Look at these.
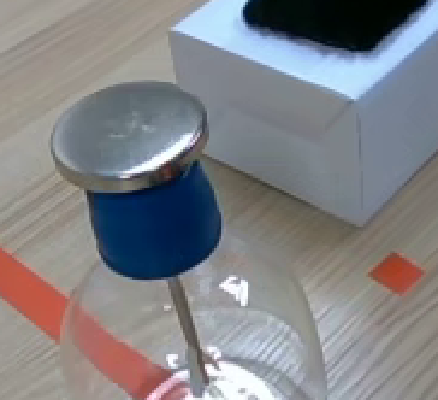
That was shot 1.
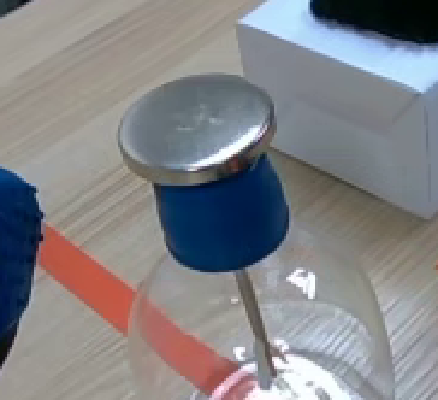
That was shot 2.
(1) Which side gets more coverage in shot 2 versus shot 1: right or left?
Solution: left
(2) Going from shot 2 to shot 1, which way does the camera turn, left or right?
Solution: right
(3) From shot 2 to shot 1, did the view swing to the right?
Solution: yes
